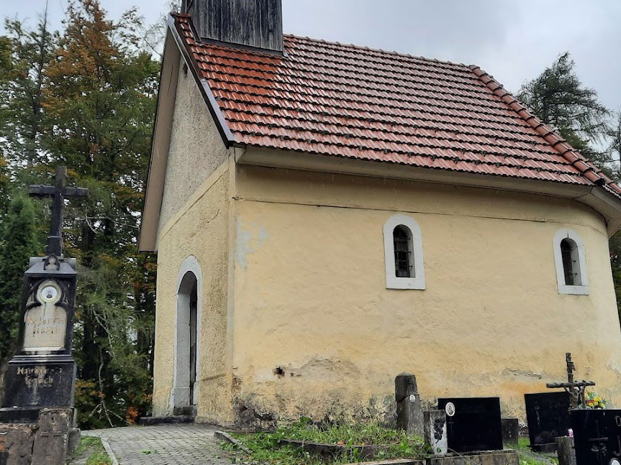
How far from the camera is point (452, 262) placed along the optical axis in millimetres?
13117

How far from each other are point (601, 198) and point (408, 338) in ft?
17.7

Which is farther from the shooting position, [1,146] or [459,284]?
[1,146]

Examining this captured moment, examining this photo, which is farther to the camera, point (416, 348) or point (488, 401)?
point (416, 348)

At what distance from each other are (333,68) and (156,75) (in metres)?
12.1

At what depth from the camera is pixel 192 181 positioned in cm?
1482

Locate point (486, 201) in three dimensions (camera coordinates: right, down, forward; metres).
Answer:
(3.45, -0.60, 13.68)

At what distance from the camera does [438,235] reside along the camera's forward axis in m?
13.2

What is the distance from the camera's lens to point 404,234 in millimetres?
13098

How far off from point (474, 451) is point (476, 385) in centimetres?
449

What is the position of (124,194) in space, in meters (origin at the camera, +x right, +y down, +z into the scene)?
(-6.03, -1.27, 23.69)

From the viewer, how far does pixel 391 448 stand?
25.7 ft

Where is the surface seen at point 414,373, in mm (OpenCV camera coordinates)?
(1815, 2428, 12376)

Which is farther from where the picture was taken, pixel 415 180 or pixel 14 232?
pixel 14 232

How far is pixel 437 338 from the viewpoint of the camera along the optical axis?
12628 millimetres

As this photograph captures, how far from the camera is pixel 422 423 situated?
28.5ft

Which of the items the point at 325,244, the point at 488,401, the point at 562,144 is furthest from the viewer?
the point at 562,144

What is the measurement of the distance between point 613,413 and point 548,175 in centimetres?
910

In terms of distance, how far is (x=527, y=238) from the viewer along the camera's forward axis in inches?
548

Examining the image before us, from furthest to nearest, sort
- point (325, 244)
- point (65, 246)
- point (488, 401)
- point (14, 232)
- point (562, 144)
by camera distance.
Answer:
point (65, 246)
point (14, 232)
point (562, 144)
point (325, 244)
point (488, 401)

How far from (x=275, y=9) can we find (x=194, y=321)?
22.5 ft

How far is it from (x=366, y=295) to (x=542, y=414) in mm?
3431

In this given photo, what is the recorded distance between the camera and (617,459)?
5175 mm
